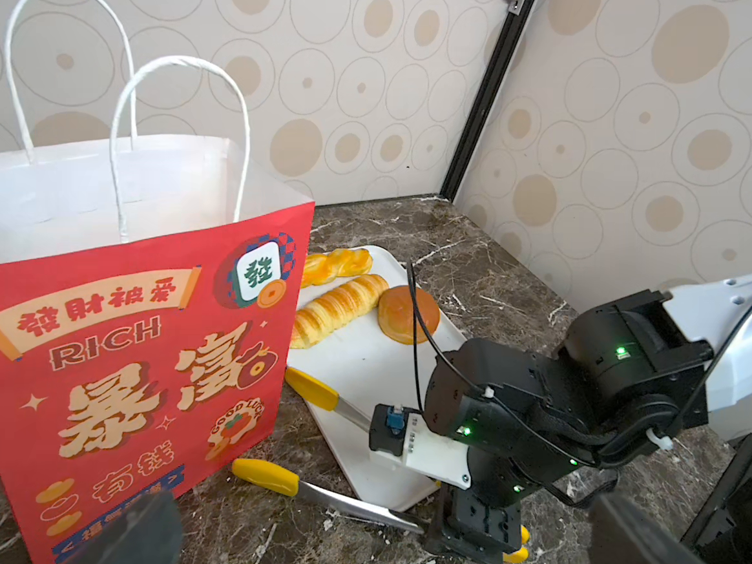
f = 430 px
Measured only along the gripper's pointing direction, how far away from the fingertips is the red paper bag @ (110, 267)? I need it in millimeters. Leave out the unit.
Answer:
133
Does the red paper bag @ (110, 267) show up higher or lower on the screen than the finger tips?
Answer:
higher
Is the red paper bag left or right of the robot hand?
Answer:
left
